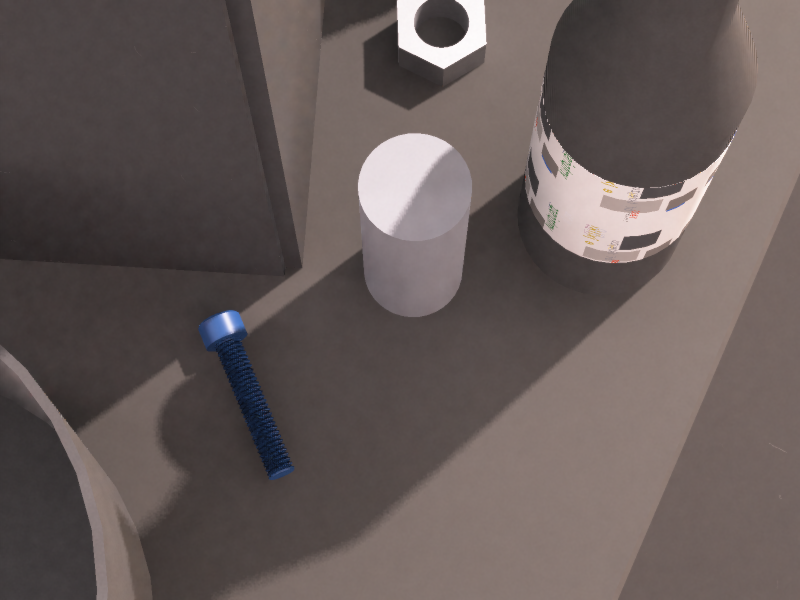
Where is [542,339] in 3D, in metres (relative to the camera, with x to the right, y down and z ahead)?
(0.051, 0.014, 0.606)

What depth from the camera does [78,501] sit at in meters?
0.586

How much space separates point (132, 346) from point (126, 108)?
158 mm

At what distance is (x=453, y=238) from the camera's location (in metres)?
0.536

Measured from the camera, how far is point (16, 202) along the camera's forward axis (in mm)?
551

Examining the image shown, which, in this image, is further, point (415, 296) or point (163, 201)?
point (415, 296)

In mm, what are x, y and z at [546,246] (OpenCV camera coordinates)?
(51, -19, 587)

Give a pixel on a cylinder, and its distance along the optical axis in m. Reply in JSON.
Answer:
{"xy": [414, 223], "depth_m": 0.524}

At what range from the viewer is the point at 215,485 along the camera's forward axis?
59.2 cm

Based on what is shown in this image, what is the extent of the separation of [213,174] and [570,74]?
0.373 feet

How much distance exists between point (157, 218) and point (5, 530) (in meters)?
0.123

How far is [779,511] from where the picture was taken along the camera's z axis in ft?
4.658

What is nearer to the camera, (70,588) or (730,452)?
(70,588)

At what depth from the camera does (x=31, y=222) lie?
0.570 metres

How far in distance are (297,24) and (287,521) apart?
17.3 cm

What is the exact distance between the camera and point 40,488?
1.928 feet

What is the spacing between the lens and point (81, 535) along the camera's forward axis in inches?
22.96

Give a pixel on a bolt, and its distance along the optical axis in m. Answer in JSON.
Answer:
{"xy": [246, 389], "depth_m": 0.589}

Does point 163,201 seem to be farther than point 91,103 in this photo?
Yes
